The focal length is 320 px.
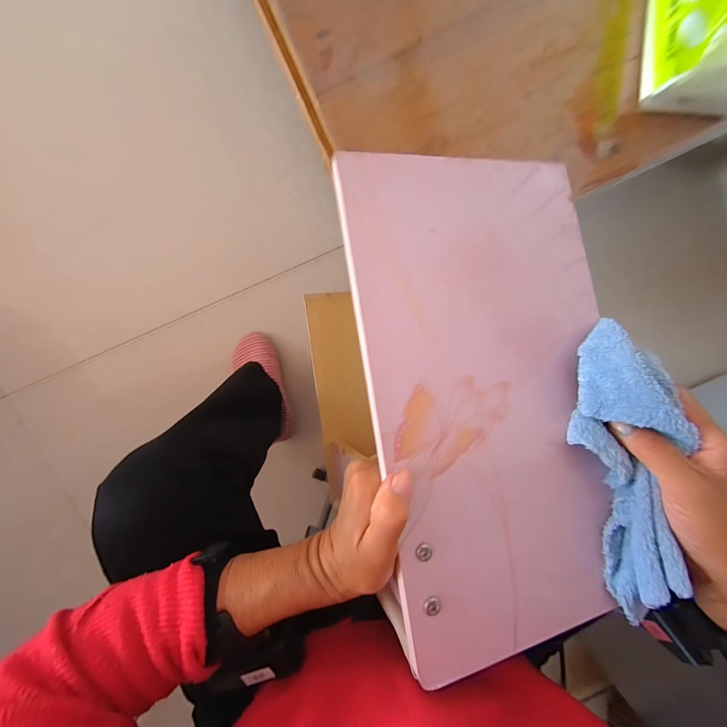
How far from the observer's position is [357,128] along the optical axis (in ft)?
1.024

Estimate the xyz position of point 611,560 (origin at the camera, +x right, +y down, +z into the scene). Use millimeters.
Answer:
(176, 141, 225)

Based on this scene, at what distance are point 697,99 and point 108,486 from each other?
65.0cm

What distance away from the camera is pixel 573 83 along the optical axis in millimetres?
319

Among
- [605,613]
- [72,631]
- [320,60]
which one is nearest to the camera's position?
[72,631]

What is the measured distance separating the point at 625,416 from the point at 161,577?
1.113 ft

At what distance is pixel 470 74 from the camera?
314 millimetres

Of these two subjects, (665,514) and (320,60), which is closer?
(665,514)

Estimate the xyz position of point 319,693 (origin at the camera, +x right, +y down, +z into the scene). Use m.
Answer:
(-0.029, 0.219, 0.210)

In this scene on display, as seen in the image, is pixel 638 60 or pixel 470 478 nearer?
pixel 470 478

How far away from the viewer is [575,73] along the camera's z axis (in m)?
0.318

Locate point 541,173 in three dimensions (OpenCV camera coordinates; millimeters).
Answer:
(146, -156, 259)

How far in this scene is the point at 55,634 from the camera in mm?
200

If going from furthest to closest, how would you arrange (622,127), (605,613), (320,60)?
(622,127), (320,60), (605,613)

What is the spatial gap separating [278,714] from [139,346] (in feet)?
2.187

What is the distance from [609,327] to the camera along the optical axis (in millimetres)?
235

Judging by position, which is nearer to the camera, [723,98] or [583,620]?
[583,620]

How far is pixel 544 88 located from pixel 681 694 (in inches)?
39.82

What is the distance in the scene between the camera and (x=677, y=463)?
198mm

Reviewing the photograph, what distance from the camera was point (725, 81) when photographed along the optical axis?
292 mm

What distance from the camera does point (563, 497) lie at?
242mm

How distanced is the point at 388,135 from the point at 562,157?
7.07 inches

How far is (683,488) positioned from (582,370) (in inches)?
3.51
